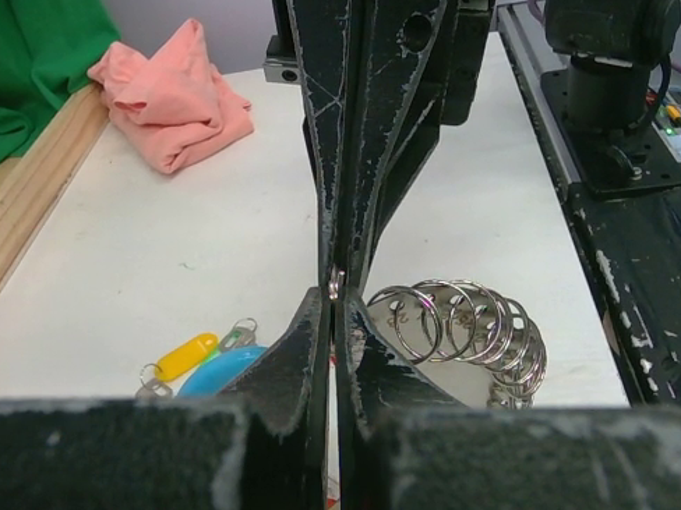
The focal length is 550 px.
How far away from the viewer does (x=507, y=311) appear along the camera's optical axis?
0.564ft

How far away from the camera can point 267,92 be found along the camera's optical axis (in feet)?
2.160

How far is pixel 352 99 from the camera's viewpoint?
142 mm

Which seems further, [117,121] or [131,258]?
[117,121]

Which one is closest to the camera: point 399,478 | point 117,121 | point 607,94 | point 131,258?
point 399,478

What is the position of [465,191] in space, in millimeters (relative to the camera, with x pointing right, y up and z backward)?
(104, 53, -453)

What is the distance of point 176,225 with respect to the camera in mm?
499

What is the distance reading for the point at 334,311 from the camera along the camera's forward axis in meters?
0.124

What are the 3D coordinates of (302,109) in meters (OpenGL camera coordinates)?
(-0.044, 0.165, -0.610)

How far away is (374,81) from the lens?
13.7 cm

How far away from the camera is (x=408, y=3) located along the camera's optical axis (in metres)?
0.128

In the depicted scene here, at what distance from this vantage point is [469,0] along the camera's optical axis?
0.158 metres

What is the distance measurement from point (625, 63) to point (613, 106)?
1.56 inches

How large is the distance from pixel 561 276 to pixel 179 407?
14.73 inches

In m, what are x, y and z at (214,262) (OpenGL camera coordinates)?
(-0.104, -0.006, -0.452)

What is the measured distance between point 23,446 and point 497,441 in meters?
0.028

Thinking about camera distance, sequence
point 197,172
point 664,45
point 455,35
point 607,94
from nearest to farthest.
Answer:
point 455,35, point 664,45, point 607,94, point 197,172

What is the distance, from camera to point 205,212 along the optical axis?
50.5cm

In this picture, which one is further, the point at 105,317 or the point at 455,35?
the point at 105,317

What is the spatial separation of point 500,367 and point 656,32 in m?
0.319

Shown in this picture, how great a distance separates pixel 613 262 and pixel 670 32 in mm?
172

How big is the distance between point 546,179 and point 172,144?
0.361 m
